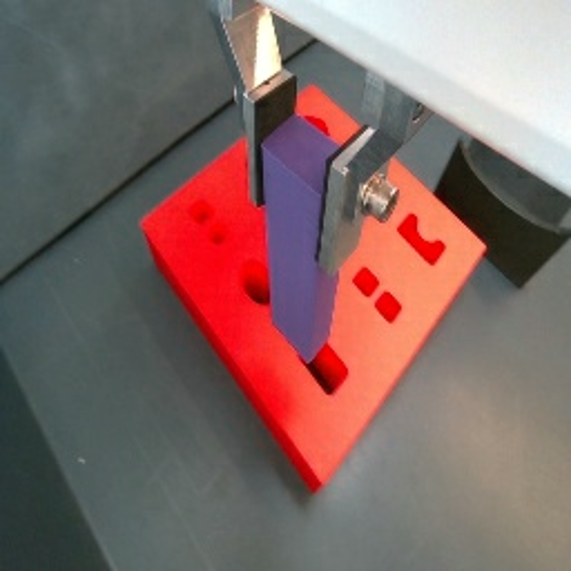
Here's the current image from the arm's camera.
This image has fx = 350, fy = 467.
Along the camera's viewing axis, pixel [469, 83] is 2.5 inches out.
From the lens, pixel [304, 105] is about 15.2 inches away.
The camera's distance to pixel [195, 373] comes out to 12.4 inches.
